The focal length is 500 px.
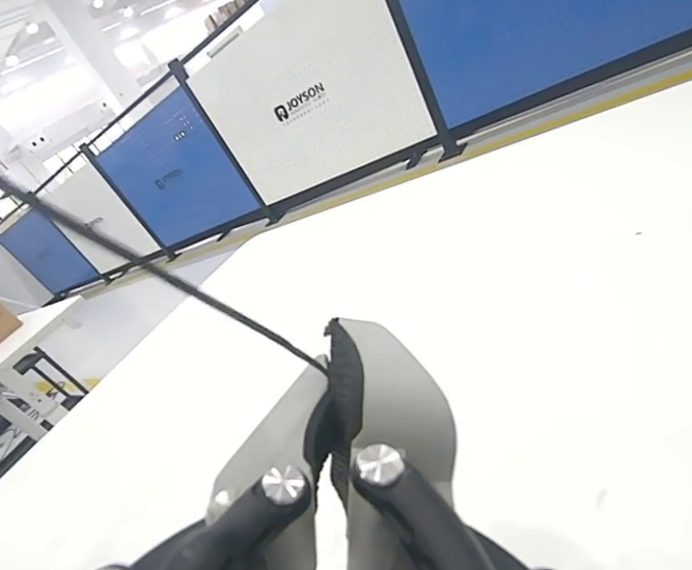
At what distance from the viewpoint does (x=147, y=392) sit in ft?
1.52

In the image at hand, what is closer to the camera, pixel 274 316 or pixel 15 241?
pixel 274 316

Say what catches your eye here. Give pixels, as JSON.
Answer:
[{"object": "thin black zip tie", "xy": [84, 230]}]

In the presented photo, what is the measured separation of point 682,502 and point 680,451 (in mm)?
21

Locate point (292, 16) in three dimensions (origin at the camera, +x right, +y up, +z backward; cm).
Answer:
(-25.5, 129.3, -255.8)

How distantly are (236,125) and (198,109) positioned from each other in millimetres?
258

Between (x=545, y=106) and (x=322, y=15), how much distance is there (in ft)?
3.79

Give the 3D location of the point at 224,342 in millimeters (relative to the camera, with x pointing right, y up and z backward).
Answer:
(-118, -61, -467)

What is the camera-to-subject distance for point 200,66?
9.514 feet

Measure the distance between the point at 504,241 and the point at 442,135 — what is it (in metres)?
2.44

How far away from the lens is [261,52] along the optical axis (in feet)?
8.92

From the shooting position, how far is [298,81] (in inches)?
107.90

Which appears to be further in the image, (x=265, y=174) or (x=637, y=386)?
(x=265, y=174)

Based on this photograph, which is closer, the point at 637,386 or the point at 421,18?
the point at 637,386

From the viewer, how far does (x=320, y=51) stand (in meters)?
2.60

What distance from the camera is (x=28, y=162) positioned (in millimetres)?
5860

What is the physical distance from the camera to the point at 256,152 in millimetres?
3116

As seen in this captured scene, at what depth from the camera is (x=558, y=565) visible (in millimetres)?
148
